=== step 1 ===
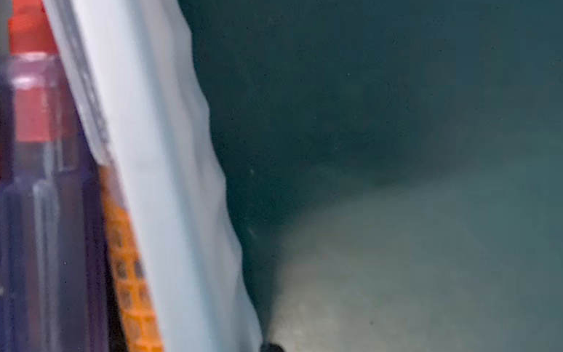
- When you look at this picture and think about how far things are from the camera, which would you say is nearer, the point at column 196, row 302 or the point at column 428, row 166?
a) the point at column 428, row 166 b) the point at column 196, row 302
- b)
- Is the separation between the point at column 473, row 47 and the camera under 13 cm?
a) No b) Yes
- b)
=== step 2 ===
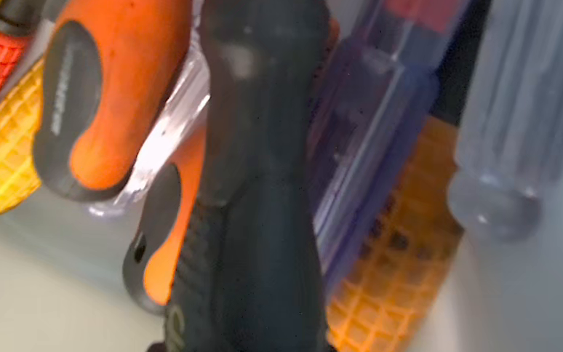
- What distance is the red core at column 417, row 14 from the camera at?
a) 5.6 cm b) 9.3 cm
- b)
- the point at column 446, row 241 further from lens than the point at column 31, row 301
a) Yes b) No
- b)
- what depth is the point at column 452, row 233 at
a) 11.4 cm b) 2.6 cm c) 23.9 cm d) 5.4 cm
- a)
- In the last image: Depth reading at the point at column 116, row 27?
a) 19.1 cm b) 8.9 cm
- b)
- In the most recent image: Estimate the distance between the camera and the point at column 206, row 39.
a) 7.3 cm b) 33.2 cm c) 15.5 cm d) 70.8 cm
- a)
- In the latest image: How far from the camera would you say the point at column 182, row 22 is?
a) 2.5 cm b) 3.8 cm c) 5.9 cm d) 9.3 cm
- d)
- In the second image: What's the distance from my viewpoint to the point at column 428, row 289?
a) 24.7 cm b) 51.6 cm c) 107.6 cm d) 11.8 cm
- d)
